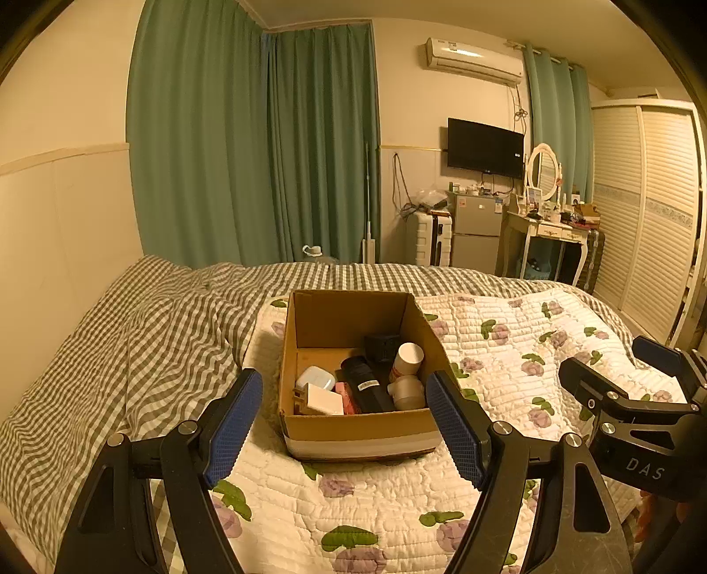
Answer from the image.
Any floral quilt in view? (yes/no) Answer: Yes
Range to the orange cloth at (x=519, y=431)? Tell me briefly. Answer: The camera can't see the orange cloth from here.
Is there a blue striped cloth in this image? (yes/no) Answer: No
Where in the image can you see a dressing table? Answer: (x=553, y=234)
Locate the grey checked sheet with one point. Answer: (x=146, y=336)
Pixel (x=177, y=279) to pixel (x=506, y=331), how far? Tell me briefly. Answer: That's roughly 35.0 in.
